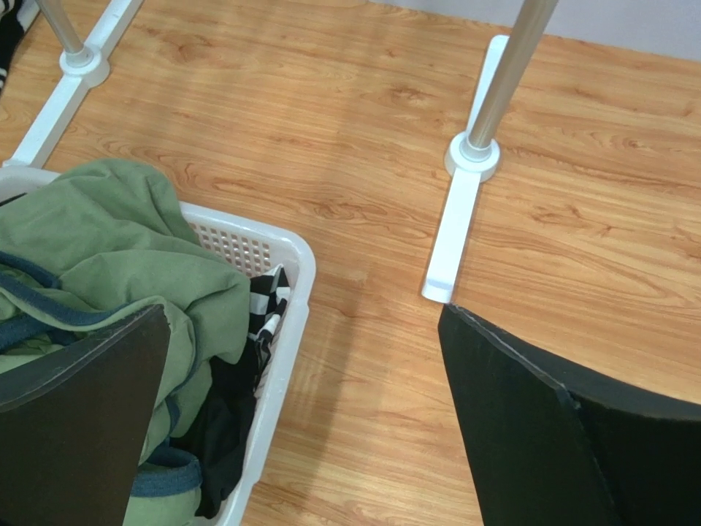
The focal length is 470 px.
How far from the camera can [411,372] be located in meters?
0.480

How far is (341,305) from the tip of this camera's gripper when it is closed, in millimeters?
356

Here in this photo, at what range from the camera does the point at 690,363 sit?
496 mm

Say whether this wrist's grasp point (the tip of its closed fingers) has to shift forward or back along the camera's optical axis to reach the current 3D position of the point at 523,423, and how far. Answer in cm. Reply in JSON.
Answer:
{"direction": "back", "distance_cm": 5.3}

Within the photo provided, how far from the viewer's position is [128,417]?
112mm

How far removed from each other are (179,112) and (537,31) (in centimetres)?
42.3

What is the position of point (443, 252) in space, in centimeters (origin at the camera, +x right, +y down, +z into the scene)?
(9.7, -1.1, 50.8)

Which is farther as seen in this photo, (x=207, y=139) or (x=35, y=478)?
(x=207, y=139)

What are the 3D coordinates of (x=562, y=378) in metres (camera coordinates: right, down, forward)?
(0.039, 0.021, 0.091)

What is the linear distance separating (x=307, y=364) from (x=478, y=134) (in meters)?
0.302

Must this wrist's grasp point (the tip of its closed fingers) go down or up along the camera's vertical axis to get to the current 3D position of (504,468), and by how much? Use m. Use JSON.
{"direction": "down", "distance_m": 0.028}

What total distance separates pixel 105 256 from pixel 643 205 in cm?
56.7

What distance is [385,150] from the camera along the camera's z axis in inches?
22.82

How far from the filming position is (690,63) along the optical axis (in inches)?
25.34

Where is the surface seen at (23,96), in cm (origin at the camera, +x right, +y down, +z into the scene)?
(-44.5, -22.8, 59.4)

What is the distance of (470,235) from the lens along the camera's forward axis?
0.540m

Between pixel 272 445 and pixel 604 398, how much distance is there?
1.365 feet

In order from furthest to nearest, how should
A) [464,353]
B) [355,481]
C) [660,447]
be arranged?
[355,481], [464,353], [660,447]

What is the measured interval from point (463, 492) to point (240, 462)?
22.2cm

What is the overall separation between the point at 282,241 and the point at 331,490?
0.769ft

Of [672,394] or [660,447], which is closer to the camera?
[660,447]

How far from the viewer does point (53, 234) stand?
1.202 feet

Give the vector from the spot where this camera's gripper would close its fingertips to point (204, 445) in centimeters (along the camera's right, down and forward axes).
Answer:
(-8.8, 11.2, 17.4)

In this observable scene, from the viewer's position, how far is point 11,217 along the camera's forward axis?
1.207 feet

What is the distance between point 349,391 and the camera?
470mm

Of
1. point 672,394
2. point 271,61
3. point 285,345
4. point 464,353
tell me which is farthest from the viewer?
point 271,61
